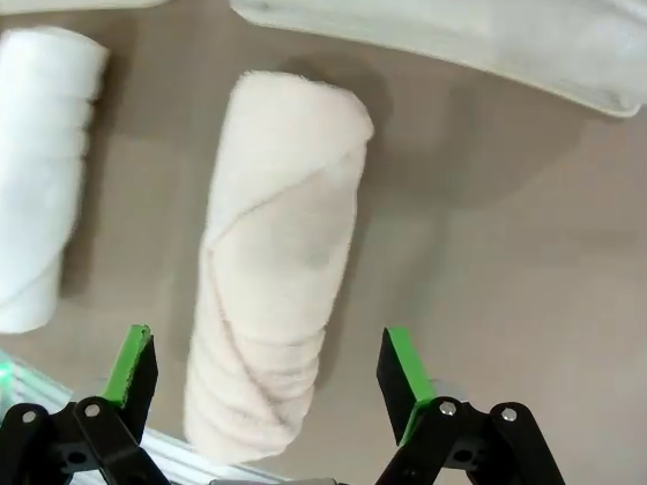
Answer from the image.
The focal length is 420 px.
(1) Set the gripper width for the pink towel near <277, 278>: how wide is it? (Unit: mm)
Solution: Roughly 76 mm.
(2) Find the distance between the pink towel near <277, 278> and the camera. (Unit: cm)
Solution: That's 19.9 cm.
